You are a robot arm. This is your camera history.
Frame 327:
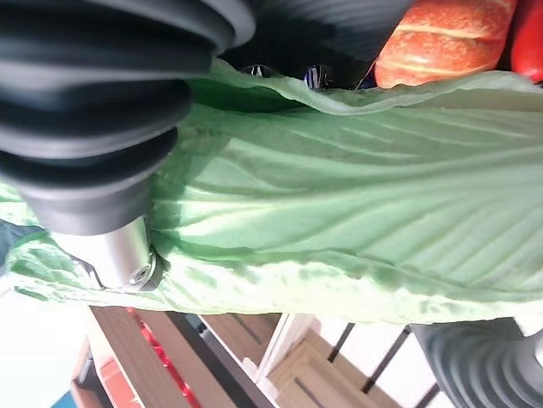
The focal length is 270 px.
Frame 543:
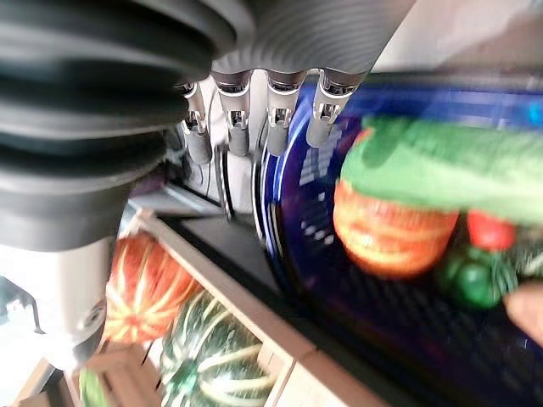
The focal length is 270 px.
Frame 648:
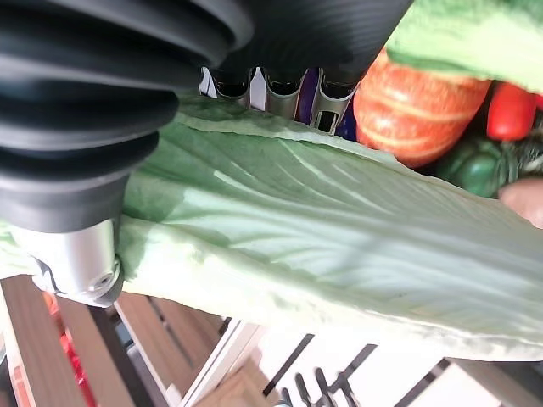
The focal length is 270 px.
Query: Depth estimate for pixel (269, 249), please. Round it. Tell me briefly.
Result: Maybe 9cm.
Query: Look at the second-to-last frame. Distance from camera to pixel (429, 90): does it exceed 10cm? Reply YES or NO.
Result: YES
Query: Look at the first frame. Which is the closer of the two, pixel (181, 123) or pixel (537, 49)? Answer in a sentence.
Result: Pixel (181, 123) is in front.
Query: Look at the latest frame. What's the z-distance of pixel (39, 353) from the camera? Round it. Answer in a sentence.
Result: Its depth is about 46cm.
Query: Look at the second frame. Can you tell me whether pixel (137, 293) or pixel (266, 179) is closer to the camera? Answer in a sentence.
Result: Pixel (266, 179) is in front.
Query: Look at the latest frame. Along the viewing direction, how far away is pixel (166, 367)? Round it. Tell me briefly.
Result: Looks like 49cm.
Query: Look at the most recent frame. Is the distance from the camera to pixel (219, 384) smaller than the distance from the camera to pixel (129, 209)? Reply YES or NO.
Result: NO
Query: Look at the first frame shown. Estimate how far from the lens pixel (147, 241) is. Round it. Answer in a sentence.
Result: It's roughly 8cm from the lens.
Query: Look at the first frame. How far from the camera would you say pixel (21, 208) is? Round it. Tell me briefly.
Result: Somewhere near 9cm.
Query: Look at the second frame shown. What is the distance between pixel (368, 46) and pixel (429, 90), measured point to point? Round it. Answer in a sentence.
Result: I'd say 17cm.
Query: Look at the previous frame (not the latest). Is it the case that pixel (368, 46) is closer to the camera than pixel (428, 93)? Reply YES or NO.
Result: YES
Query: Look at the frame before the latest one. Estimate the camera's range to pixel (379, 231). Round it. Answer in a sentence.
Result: The depth is 32cm.
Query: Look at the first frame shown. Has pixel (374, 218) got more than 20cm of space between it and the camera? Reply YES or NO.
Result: NO
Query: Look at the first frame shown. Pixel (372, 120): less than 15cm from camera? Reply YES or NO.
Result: YES
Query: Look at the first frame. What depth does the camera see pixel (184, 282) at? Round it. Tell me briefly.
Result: About 9cm from the camera.
